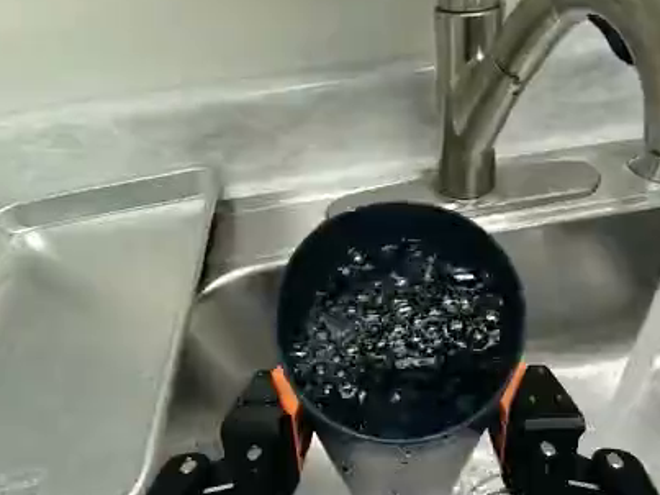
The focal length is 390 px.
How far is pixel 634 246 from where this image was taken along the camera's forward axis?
339 mm

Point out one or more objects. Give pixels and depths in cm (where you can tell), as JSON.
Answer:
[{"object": "cup", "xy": [403, 338]}, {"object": "tray", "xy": [40, 363], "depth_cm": 32.4}]

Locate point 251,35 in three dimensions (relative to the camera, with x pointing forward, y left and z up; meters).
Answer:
(0.380, 0.067, 0.187)

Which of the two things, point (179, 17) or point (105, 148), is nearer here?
point (179, 17)

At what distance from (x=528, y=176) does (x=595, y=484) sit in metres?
0.317

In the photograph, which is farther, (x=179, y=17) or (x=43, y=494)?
(x=179, y=17)

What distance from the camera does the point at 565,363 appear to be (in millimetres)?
417

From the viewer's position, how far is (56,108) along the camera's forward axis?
0.423 meters

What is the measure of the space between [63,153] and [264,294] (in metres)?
0.239

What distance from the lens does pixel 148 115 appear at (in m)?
0.406

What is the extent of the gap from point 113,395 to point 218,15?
31.4cm

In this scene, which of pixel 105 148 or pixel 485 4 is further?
pixel 105 148

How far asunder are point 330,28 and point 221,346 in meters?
0.298

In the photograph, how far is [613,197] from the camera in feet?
1.073

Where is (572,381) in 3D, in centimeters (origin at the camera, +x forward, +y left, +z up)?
(40.8, -28.2, -15.6)

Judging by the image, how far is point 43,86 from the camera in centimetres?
41.4

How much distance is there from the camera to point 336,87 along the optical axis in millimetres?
385

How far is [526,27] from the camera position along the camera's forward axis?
0.192 meters
